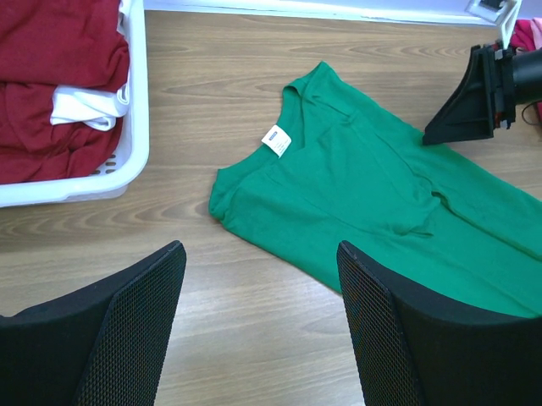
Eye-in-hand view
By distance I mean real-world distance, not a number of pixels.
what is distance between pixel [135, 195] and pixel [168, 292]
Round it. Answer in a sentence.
The real-world distance between pixel [135, 195] and pixel [168, 292] is approximately 27 cm.
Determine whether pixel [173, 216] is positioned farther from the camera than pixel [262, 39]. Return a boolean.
false
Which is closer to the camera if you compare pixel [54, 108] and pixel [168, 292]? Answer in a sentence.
Between pixel [54, 108] and pixel [168, 292], the one closer to the camera is pixel [168, 292].
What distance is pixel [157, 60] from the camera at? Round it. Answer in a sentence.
From the look of it, pixel [157, 60] is 44 cm from the camera.
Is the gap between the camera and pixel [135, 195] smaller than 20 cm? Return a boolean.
false
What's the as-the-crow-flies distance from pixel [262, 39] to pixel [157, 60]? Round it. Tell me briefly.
The straight-line distance between pixel [262, 39] and pixel [157, 60] is 16 cm.
